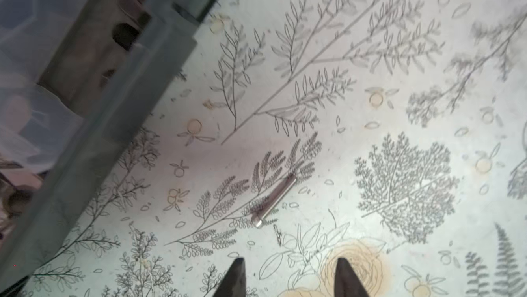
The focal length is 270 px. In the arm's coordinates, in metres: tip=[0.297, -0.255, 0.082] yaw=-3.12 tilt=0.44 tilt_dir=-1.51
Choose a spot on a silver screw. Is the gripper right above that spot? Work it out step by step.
Silver screw: at (274, 200)
Going straight down, the gripper lands at: (296, 205)
Offset right in the picture ≈ -0.013 m
Offset up in the picture ≈ 0.003 m
Picture right, in the arm's axes = (cos(yaw), sin(yaw)) = (cos(-3.12), sin(-3.12)) = (-1.000, -0.022)
Picture up, in the arm's axes = (-sin(yaw), cos(yaw)) = (0.022, -1.000)
Move = offset right × picture right + offset up × picture up = -0.013 × (-1.000, -0.022) + 0.003 × (0.022, -1.000) = (0.013, -0.003) m
New position = tip + move = (0.297, -0.255) + (0.013, -0.003) = (0.310, -0.258) m
Distance to move = √(0.013² + (-0.003)²) = 0.013 m
Lined up (within 0.02 m)? 0.013 < 0.02, so yes
